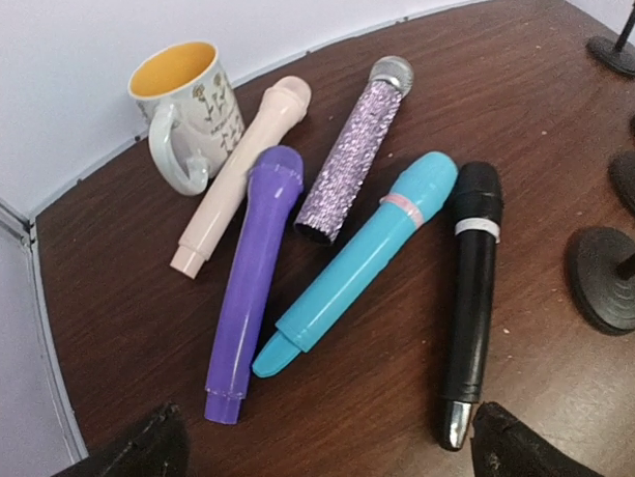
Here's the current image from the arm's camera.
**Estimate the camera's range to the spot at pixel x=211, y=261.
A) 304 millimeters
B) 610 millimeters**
A

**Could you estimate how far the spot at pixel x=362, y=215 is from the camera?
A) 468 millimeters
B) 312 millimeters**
B

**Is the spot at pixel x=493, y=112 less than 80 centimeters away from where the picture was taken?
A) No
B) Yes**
B

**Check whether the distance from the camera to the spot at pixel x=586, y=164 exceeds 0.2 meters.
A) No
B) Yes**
B

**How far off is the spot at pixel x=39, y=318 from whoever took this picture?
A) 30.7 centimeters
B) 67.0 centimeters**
A

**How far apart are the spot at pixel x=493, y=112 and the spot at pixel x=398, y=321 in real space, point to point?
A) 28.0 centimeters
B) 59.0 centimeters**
A

